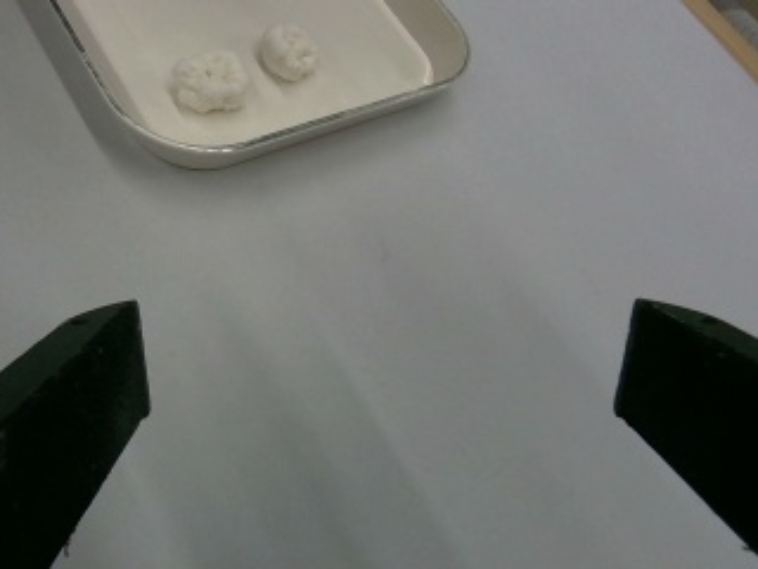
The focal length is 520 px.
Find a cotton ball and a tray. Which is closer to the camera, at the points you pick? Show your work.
Cotton ball: pixel (290, 58), depth: about 18.7 cm
Tray: pixel (394, 50), depth: about 22.4 cm
Comparison: 18.7 < 22.4
Closer to the camera: cotton ball
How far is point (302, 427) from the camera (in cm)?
14.5
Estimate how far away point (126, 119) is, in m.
0.148
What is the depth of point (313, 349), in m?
0.156
